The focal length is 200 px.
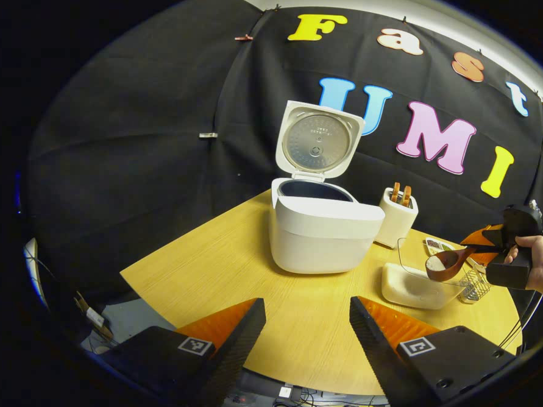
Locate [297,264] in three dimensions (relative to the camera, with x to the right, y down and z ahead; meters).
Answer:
(0.050, 0.141, 0.374)

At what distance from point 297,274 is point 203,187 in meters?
0.794

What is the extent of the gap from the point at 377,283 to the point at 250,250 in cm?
33.4

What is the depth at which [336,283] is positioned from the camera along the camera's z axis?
0.392 meters

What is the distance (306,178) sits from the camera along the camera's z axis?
1.958 feet

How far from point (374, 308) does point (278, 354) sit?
22.9 cm

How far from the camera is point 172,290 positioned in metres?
0.320

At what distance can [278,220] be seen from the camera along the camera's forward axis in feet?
1.165

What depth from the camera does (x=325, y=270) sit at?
383 mm

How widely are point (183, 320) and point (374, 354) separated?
324mm

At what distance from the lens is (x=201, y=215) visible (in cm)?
107.0

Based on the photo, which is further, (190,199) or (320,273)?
(190,199)

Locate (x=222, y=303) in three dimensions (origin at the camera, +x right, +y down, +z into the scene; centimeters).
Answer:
(-10.1, 21.0, 31.6)

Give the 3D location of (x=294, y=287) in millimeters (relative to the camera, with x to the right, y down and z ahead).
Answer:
(42, 200, 375)

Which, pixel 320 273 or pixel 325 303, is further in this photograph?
pixel 320 273

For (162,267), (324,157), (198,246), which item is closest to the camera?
(162,267)

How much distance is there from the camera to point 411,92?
0.542 metres

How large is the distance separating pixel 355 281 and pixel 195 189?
889 mm

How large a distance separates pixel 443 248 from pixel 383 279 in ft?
1.375

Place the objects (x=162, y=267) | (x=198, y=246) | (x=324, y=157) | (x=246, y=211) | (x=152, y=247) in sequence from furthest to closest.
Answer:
(x=152, y=247) → (x=246, y=211) → (x=324, y=157) → (x=198, y=246) → (x=162, y=267)

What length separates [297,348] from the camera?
0.233 m

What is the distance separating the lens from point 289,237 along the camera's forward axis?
1.145 ft
